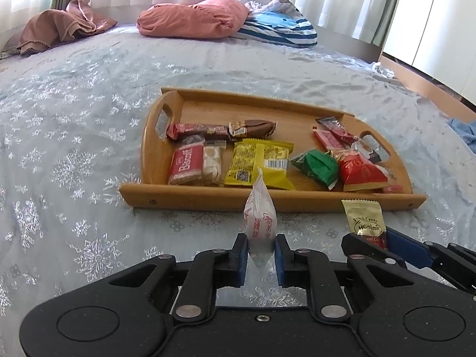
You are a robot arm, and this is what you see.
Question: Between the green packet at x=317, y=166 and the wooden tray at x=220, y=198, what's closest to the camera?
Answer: wooden tray

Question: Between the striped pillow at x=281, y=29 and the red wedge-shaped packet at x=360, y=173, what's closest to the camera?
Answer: red wedge-shaped packet

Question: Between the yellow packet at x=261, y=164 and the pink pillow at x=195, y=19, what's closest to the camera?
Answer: yellow packet

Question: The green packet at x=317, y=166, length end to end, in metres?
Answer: 0.055

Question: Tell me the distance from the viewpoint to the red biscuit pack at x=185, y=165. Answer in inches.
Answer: 9.6

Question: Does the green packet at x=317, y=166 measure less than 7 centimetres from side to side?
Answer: yes

